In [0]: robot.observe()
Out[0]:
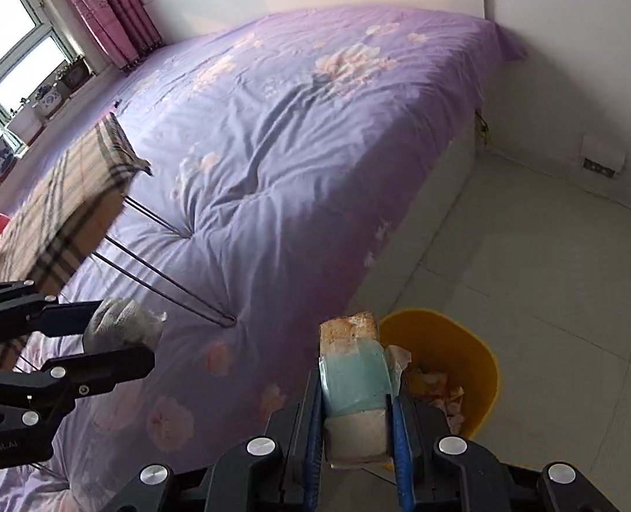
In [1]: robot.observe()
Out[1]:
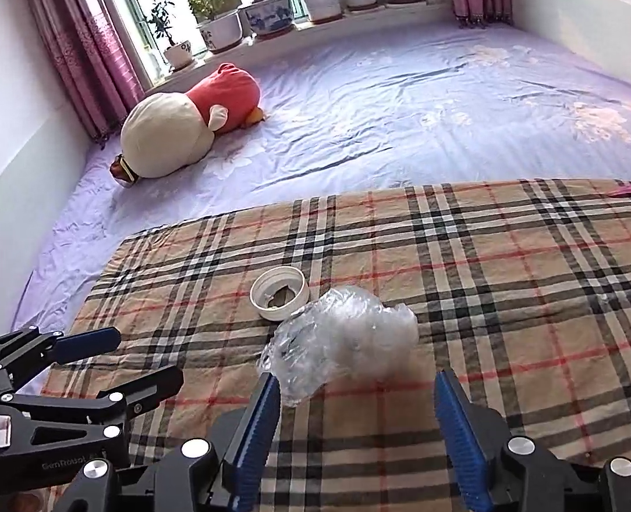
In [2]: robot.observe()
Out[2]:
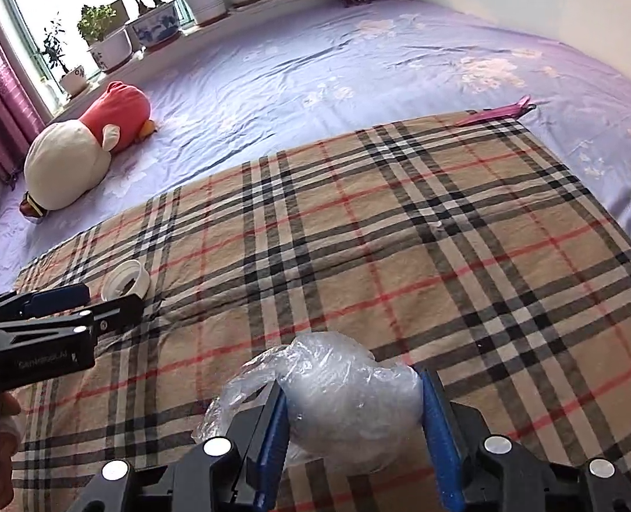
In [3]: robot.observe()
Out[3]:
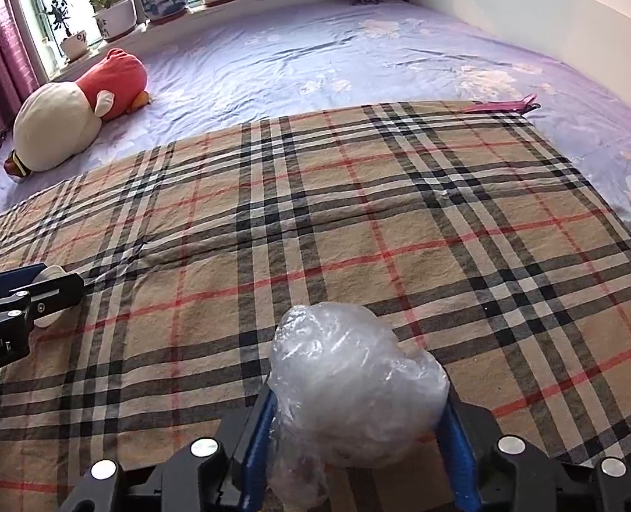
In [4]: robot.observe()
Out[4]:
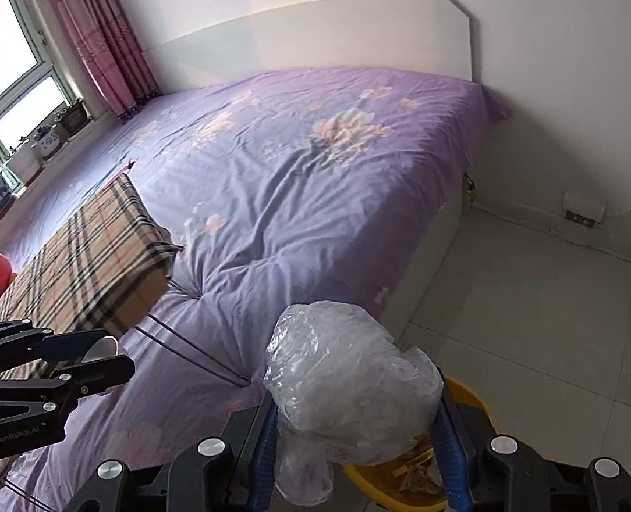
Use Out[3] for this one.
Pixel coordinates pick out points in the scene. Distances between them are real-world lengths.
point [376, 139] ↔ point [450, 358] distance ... 17.1 cm
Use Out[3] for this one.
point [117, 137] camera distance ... 88.3 cm
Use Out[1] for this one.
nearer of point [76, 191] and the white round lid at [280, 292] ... the white round lid at [280, 292]
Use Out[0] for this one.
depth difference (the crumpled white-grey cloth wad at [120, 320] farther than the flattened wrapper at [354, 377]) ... 4.5 cm
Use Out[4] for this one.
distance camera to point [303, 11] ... 101.3 cm
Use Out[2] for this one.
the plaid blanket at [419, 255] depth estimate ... 18.5 cm
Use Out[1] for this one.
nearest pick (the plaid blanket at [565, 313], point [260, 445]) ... point [260, 445]
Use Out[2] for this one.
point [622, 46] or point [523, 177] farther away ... point [622, 46]
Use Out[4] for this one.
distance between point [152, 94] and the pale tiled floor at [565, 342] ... 233.6 cm
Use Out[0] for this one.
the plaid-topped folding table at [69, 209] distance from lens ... 26.3 cm
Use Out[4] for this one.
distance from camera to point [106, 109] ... 175.1 cm
